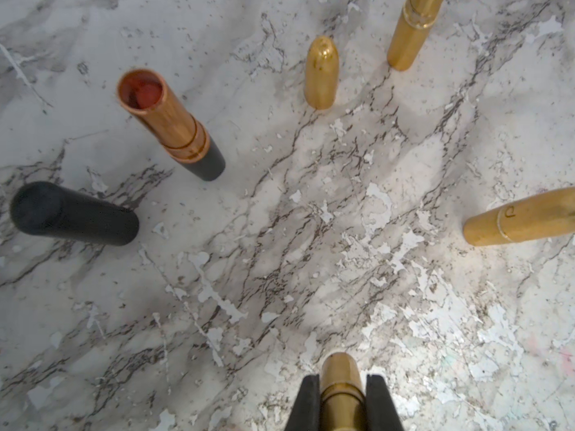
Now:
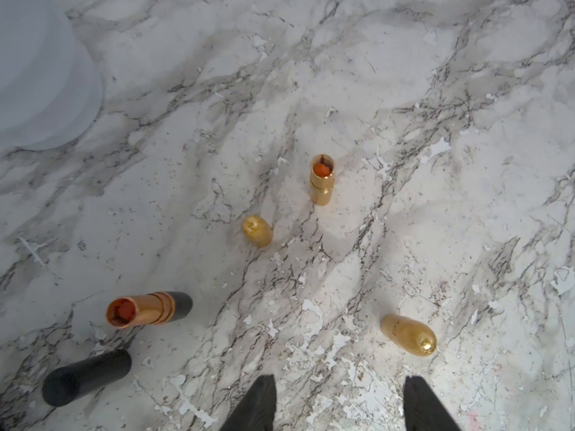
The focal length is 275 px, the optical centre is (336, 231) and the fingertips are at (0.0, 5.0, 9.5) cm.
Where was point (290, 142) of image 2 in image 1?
out of view
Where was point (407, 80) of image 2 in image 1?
out of view
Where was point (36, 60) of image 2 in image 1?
out of view
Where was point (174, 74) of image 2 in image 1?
out of view
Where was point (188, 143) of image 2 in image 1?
out of view
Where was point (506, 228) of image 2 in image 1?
out of view
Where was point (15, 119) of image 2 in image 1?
out of view
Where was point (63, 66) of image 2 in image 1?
out of view
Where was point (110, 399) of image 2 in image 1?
[108, 269]
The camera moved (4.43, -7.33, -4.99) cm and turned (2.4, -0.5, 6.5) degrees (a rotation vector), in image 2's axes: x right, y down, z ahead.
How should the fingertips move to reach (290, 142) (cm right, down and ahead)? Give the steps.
In image 1: out of view, so can't triangulate
Depth: about 23.8 cm
Right of the camera: about -4.0 cm
Down from the camera: about -7.2 cm
Offset = (right, down, depth) - fingertips = (-4.0, -7.2, 23.8) - (0.0, 5.0, 9.5) = (-4.0, -12.2, 14.3) cm
Between the fingers? no
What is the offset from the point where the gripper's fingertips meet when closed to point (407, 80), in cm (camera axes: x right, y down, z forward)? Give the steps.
In image 1: out of view, so can't triangulate
Depth: about 25.9 cm
Right of the camera: about 6.7 cm
Down from the camera: about -13.3 cm
Offset = (right, down, depth) - fingertips = (6.7, -13.3, 25.9) - (0.0, 5.0, 9.5) = (6.7, -18.3, 16.4) cm
Between the fingers? no
